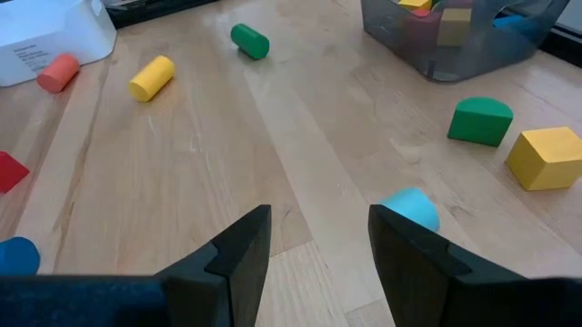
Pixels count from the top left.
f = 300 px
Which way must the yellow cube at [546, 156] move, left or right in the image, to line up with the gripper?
left
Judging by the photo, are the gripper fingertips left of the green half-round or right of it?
left
